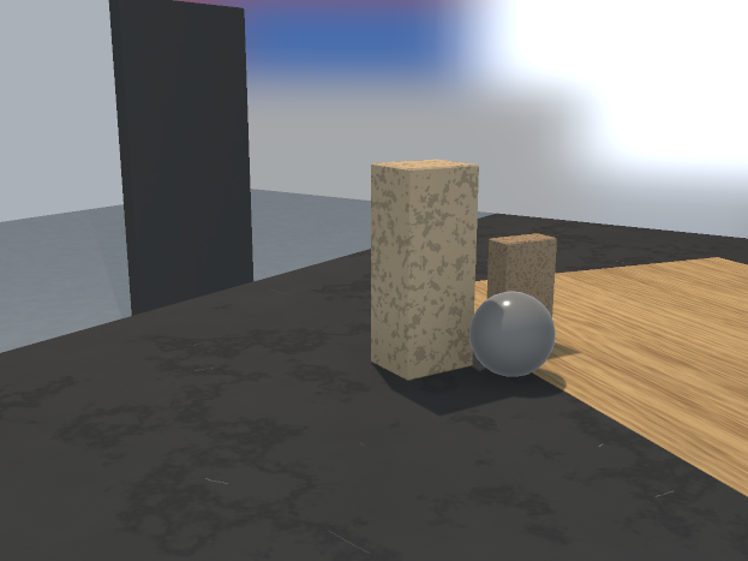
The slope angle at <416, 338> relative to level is 90°.
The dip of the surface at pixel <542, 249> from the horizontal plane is 90°.
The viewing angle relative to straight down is 76°.
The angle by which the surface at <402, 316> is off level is 90°.
